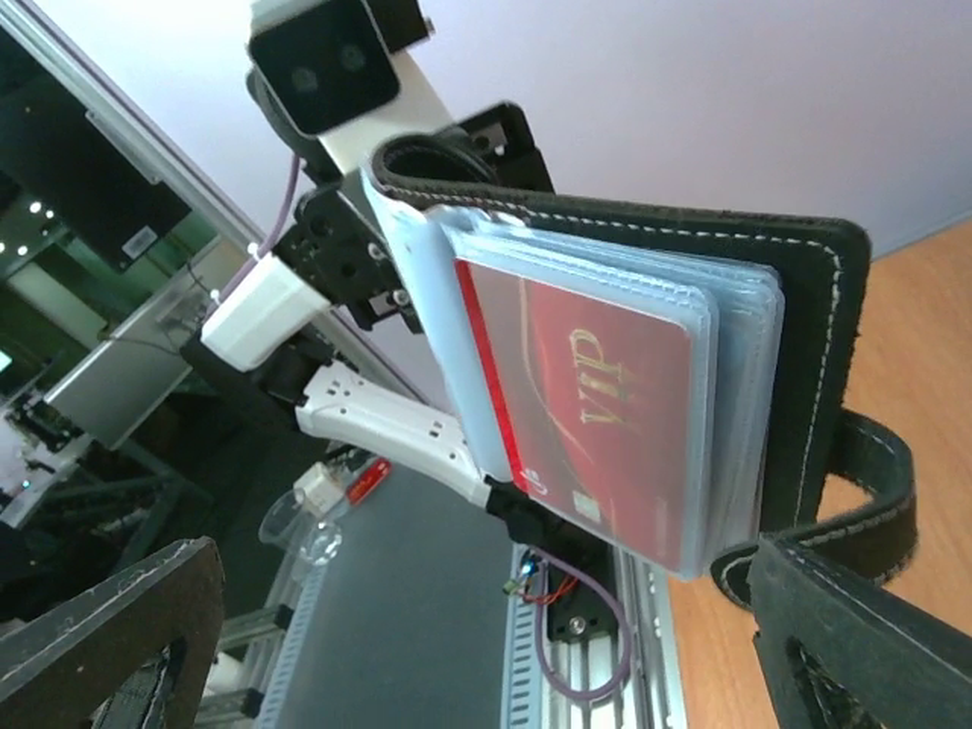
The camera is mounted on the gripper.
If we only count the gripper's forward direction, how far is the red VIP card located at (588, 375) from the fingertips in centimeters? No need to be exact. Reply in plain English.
4cm forward.
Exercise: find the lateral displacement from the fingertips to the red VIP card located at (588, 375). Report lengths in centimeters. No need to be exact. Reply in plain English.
For the red VIP card located at (588, 375): 2cm right.
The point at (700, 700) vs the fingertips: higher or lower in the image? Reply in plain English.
The point at (700, 700) is lower in the image.
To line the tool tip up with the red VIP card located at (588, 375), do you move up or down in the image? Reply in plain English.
Should be up.
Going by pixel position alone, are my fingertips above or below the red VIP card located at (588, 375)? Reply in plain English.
In the shot, the fingertips are below the red VIP card located at (588, 375).
